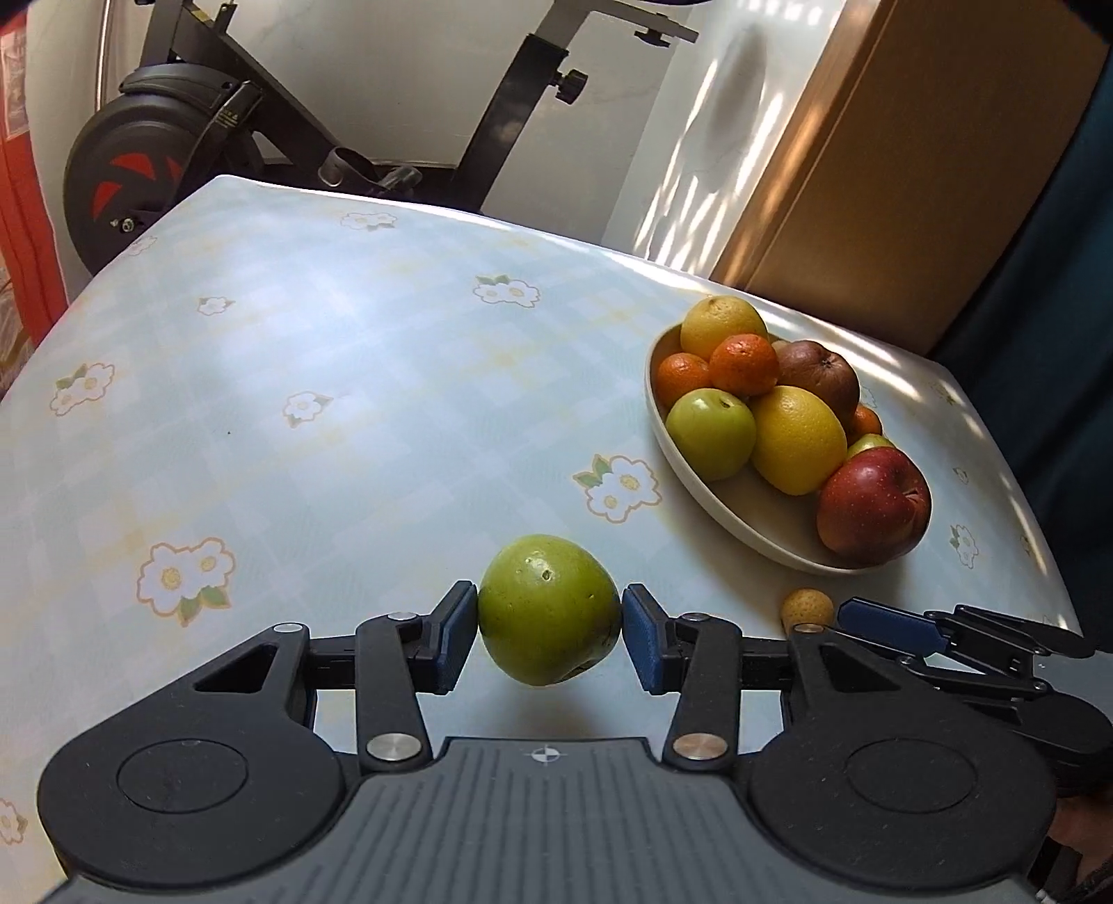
- Which side border of the image, left or right, has less space between it and the shiny red apple at (875,503)?
- Right
- If this photo were mirrored left-to-right, would the shiny red apple at (875,503) appear on the right or left of the round green apple at (550,613)?
- Left
- If the camera's near clipping plane were pushed steadily outward, which of the shiny red apple at (875,503) or the round green apple at (550,613) would get clipped first?
- The round green apple
- Say someone nudges the bowl at (774,522) straight toward the middle of the picture. Would it slide right or left?
- Left
- If both were the same real size, which would look bigger in the photo: the round green apple at (550,613) or the shiny red apple at (875,503)?
- The round green apple
